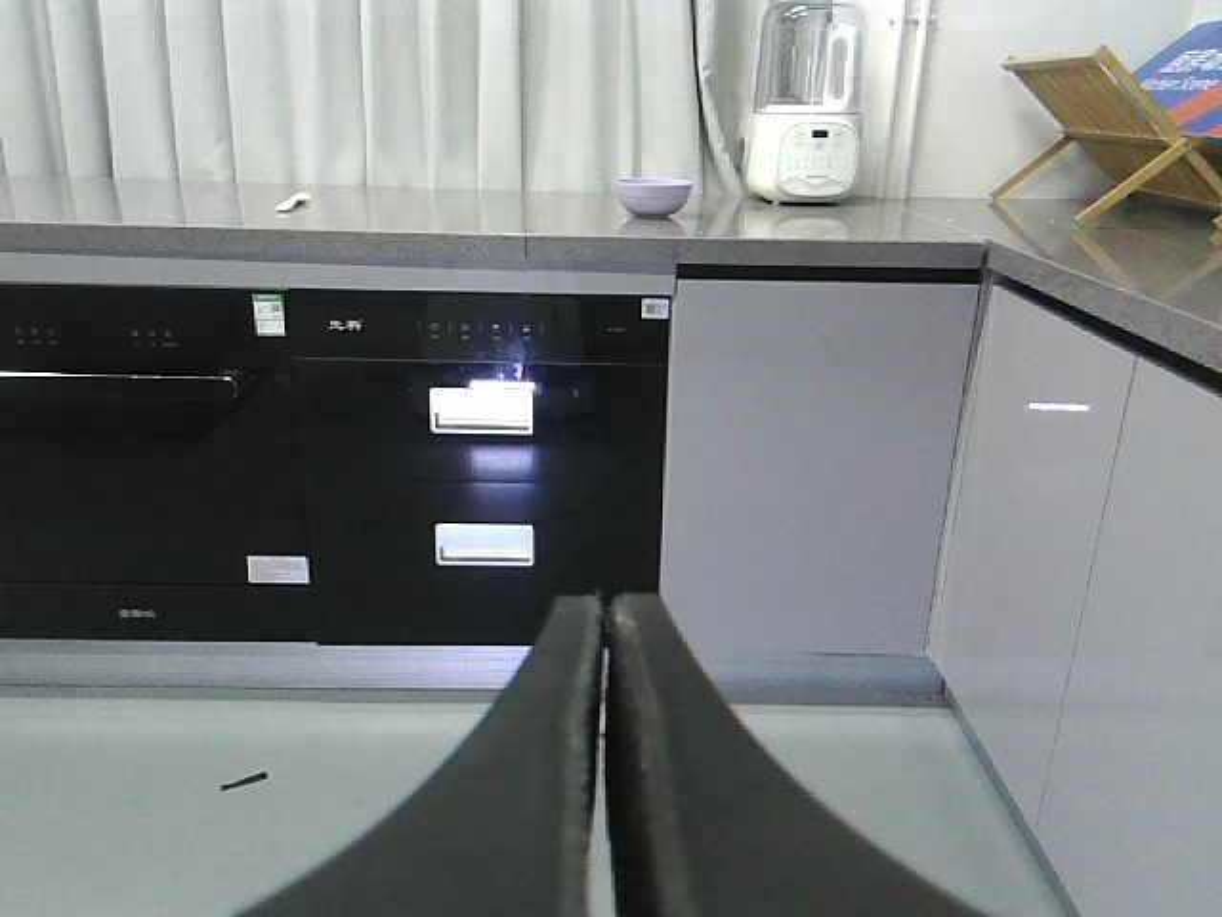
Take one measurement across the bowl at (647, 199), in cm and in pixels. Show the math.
Real span: about 11.8 cm
Opposite edges: (617, 199), (688, 199)
Span in pixels = 688 - 617 = 71 px
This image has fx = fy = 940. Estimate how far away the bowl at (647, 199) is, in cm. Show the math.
Distance from the camera = focal length * real span / span in pixels = 940 * 11.8 / 71 = 156.2 cm
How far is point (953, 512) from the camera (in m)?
1.566
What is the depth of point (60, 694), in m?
1.681
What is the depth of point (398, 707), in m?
1.675
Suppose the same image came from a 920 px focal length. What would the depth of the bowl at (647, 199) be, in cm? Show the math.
Distance from the camera = focal length * real span / span in pixels = 920 * 11.8 / 71 = 152.9 cm
